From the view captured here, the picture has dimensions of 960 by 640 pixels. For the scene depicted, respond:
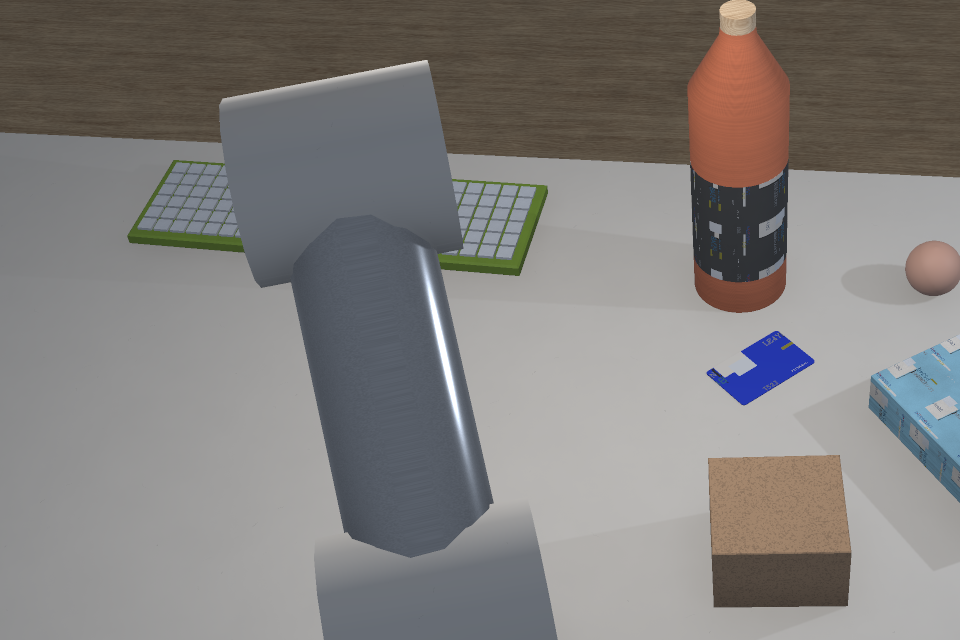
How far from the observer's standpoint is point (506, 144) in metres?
2.950

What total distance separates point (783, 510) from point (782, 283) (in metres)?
0.326

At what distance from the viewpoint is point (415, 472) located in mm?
690

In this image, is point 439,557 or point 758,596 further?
point 758,596

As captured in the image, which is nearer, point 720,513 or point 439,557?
point 439,557

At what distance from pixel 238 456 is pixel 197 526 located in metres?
0.083

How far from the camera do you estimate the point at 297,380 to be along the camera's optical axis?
1475 mm

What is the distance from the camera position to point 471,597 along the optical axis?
672mm

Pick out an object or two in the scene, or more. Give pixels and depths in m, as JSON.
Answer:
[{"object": "ball", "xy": [933, 268], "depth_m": 1.415}, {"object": "card", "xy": [760, 367], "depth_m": 1.412}]

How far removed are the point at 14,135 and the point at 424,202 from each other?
4.108ft

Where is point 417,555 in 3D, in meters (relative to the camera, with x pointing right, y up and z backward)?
(-0.028, -0.105, -0.685)

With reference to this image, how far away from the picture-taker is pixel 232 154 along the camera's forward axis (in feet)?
2.296

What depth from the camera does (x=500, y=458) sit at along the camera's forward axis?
1373mm

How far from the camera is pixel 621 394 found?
1.410 m

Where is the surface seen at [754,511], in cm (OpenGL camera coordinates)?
(21.6, -15.0, -120.7)

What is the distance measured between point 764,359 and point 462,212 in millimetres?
365

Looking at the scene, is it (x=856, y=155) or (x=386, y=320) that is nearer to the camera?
(x=386, y=320)

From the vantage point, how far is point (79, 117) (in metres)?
3.194
